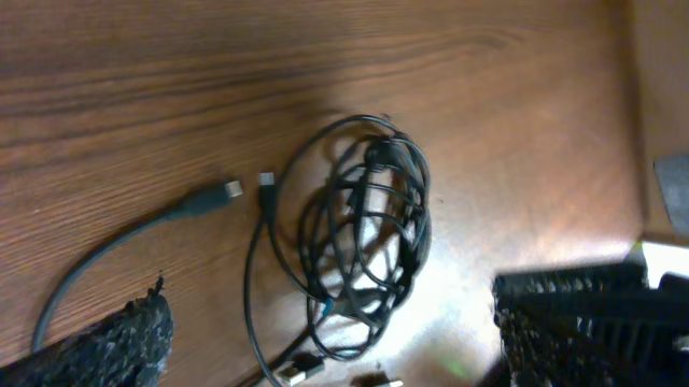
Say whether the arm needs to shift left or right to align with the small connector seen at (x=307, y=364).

left

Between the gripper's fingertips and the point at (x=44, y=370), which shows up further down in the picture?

the point at (x=44, y=370)

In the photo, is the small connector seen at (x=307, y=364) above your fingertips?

no

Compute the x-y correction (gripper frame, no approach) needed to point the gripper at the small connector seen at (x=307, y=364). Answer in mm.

left: 24mm, down: 129mm

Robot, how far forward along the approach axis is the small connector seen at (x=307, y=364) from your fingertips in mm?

85mm

